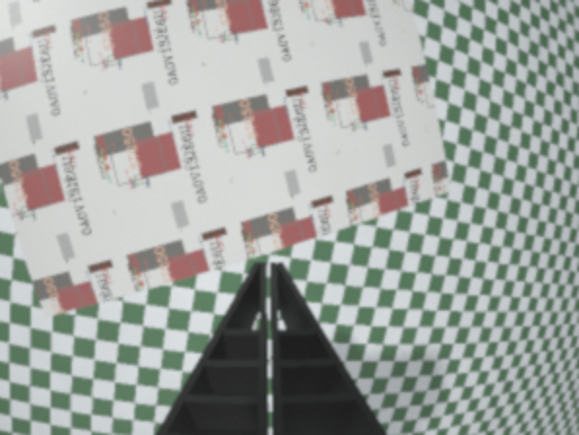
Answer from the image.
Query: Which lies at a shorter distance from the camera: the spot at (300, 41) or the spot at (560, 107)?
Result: The spot at (300, 41) sits closer.
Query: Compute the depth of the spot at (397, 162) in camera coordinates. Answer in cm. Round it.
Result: It's roughly 30 cm from the lens.
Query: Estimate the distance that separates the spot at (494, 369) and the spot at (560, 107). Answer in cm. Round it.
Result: 26 cm or so.
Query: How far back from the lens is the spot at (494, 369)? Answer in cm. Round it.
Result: Estimated at 36 cm.
